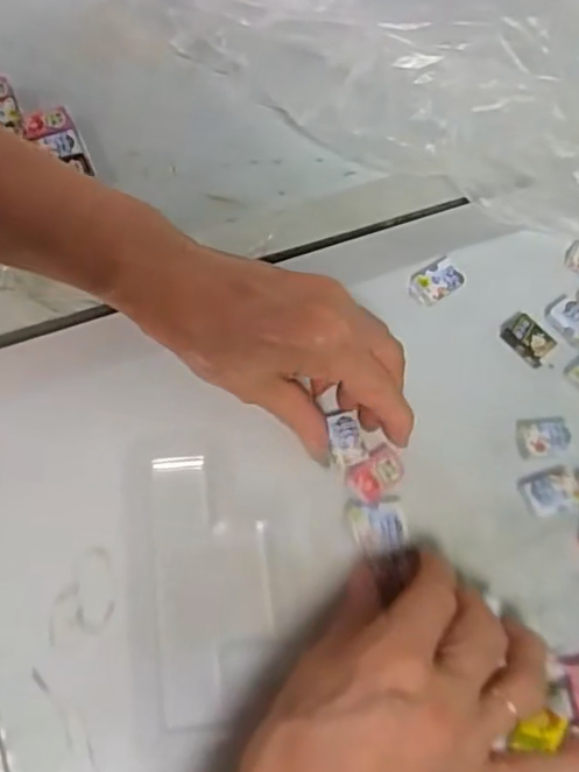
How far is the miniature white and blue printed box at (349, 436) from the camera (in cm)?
35.0
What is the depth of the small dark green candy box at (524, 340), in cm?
36.9
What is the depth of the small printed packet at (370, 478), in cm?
34.6
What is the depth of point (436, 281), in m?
0.376
